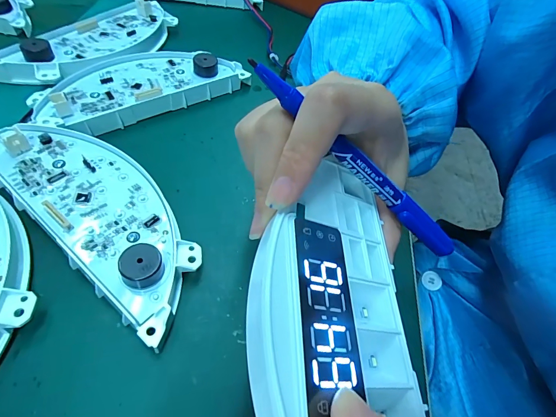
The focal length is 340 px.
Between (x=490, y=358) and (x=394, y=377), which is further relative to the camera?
(x=490, y=358)

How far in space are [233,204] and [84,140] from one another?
10.7 centimetres

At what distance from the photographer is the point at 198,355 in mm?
178

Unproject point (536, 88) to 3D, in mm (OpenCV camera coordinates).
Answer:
(200, -93, 255)

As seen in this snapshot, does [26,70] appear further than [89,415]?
Yes

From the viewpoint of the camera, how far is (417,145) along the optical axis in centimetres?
22.7

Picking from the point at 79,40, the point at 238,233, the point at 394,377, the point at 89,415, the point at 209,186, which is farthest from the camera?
the point at 79,40

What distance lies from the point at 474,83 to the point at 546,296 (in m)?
0.182

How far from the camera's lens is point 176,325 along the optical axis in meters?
0.186

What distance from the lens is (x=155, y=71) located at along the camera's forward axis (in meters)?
0.295

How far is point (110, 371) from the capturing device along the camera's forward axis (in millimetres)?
172

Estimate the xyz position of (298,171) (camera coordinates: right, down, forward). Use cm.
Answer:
(0.8, -1.4, 12.7)

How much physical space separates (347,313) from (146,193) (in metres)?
0.150

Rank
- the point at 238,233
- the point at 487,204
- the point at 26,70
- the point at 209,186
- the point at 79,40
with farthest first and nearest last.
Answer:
the point at 487,204 → the point at 79,40 → the point at 26,70 → the point at 209,186 → the point at 238,233

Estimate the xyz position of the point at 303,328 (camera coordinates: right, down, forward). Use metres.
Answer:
(0.008, 0.038, 0.110)

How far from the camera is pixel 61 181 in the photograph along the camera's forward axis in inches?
8.23

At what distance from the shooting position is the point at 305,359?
105mm

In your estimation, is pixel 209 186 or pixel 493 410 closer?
pixel 209 186

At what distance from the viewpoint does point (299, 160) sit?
126 mm

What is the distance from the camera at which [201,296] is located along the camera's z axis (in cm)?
19.7

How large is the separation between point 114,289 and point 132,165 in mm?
84

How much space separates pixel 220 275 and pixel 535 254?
0.671ft

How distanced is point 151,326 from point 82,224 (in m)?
0.072
